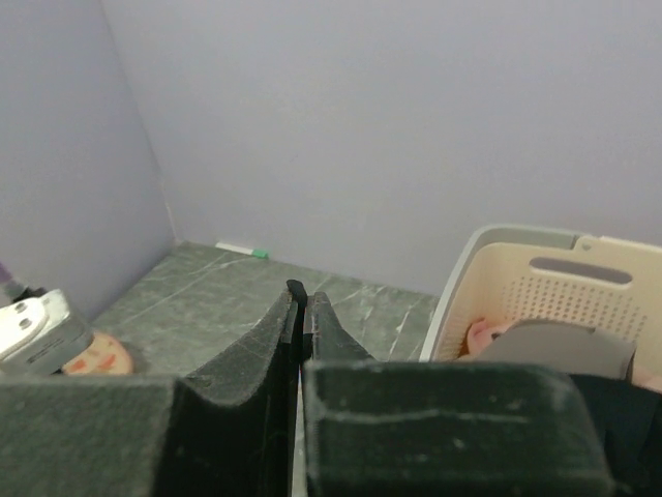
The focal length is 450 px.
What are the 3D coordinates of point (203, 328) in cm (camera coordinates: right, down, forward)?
(-21.2, 13.2, 73.7)

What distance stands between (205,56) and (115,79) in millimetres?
185

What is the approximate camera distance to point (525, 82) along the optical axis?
53.7 cm

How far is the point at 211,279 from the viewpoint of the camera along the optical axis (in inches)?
33.12

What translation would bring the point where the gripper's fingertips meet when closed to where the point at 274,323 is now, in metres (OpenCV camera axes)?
(-0.005, 0.000, -0.039)

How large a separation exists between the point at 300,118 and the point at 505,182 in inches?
12.44

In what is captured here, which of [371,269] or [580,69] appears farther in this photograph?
[371,269]

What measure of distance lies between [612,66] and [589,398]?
356 mm

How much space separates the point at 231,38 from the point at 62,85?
273mm

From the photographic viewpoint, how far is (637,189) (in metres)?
0.549

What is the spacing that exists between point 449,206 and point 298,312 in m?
0.580

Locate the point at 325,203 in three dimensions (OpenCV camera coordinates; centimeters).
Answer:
(-1.0, -7.6, 76.0)

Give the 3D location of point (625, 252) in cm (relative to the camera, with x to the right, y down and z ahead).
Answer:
(34.3, 0.4, 52.6)

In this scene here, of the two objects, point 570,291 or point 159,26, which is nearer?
point 570,291

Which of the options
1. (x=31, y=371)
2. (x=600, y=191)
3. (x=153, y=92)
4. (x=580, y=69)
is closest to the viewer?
(x=31, y=371)

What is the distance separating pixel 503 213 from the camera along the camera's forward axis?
63.6 cm

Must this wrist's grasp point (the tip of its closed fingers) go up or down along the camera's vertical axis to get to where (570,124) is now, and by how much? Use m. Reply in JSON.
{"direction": "up", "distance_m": 0.167}

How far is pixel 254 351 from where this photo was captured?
9.1 centimetres

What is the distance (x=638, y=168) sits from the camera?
0.536 m

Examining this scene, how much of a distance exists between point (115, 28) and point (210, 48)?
0.641 ft

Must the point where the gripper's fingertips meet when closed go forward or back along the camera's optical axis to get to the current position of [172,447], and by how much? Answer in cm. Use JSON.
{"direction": "back", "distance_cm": 11.6}

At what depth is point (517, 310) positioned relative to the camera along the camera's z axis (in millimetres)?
613

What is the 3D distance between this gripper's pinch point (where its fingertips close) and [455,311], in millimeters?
393

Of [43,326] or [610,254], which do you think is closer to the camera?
[43,326]

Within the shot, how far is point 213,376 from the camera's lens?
0.078 m

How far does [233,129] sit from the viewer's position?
761 mm

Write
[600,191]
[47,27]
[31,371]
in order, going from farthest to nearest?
[47,27], [600,191], [31,371]
